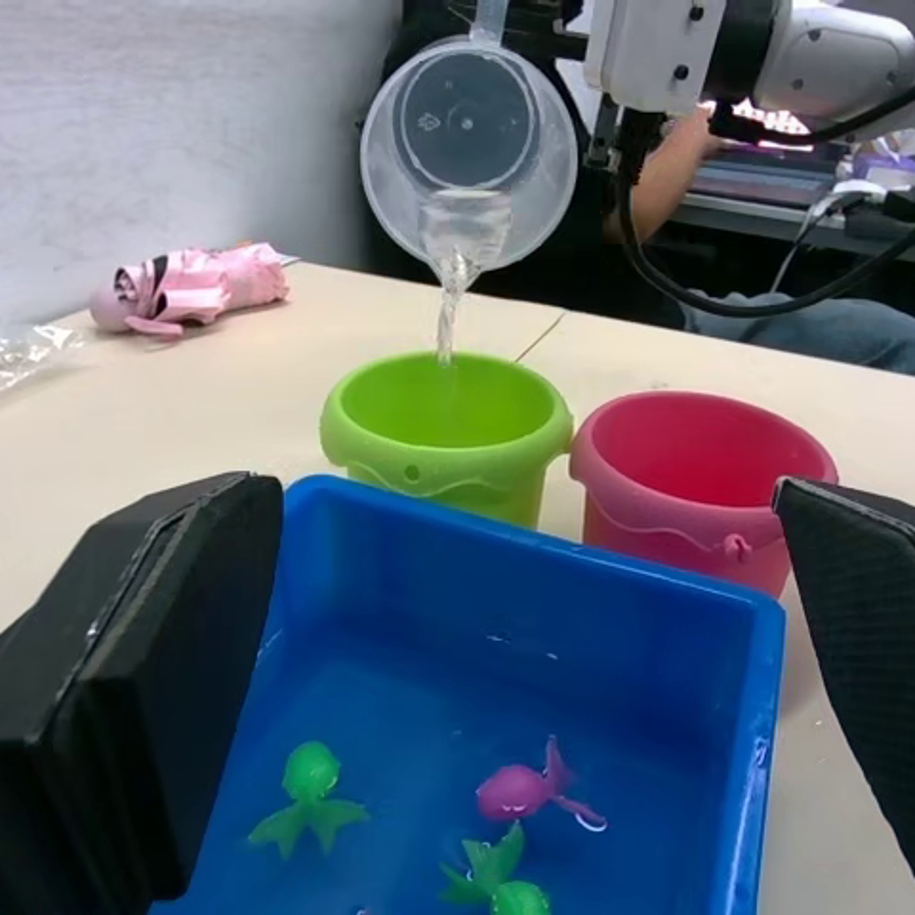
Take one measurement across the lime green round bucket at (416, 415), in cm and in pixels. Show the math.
Actual span ≈ 10.6 cm
Edges: (329, 391), (557, 455)
Span in pixels = √((557 - 329)² + (455 - 391)²) = 237 px
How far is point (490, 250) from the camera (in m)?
0.346
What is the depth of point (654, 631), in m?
0.278
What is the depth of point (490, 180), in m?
0.340
